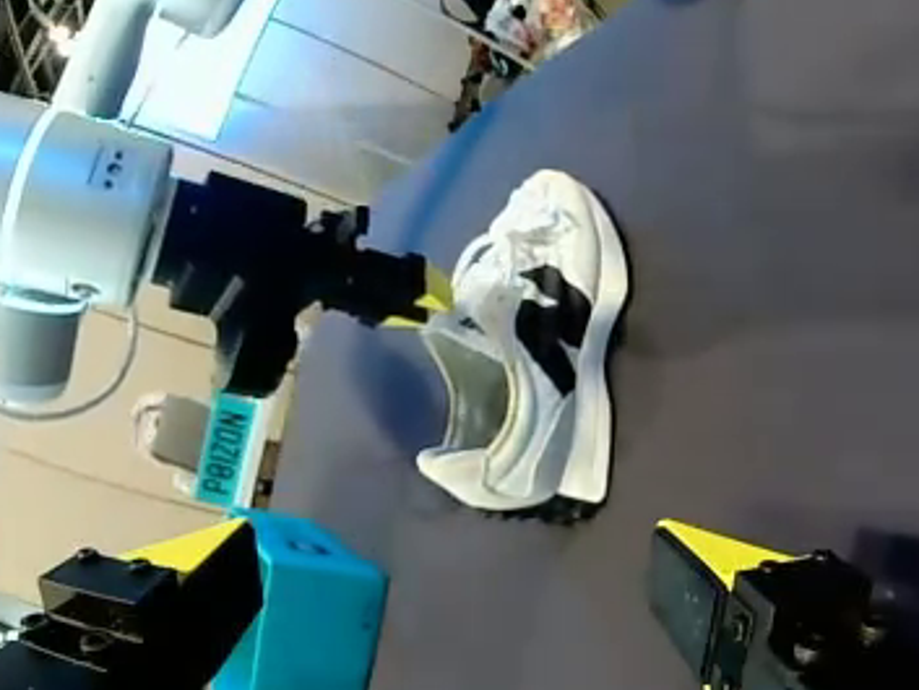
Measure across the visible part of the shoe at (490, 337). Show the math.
True size ≈ 13.3 cm
Endpoints: (422, 330), (606, 349)
Size in the image = √((606 - 422)² + (349 - 330)²) = 185 px
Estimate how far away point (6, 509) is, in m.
1.841
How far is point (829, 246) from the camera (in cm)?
26.4
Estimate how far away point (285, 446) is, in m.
1.164
